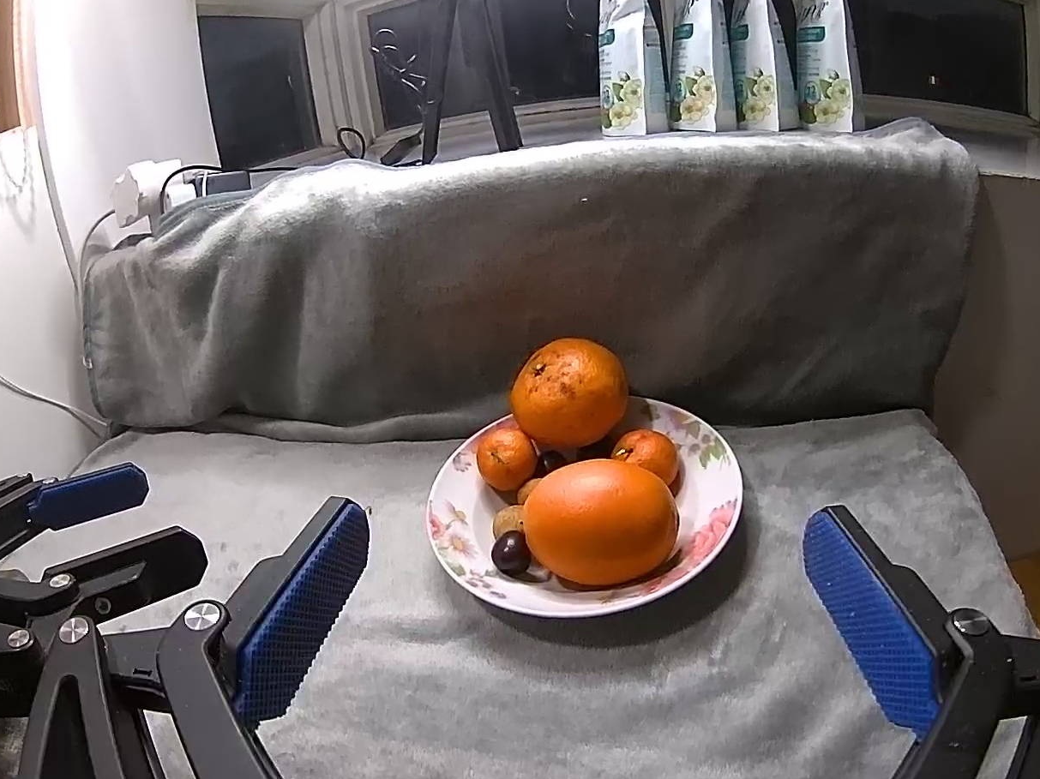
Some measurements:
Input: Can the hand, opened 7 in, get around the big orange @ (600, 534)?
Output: yes
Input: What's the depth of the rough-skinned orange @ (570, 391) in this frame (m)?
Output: The rough-skinned orange @ (570, 391) sits about 0.302 m away.
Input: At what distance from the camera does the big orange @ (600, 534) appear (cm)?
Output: I'd estimate 22.7 cm.
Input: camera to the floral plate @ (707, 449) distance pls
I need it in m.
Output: About 0.309 m from the camera.
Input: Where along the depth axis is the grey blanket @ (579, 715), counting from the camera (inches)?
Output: The camera is 7.7 in from the grey blanket @ (579, 715).
